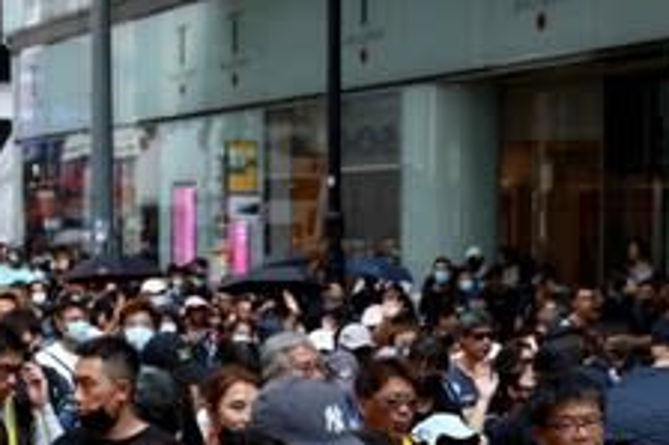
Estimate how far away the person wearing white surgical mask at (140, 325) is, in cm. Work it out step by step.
Opposite edges: (138, 299), (138, 352)
Actual span ≈ 36.5 cm
Span in the image = 352 - 299 = 53 px
Focal length ≈ 2140 px
Distance from the camera = focal length × actual span / span in the image = 2140 × 36.5 / 53 = 1473.8 cm
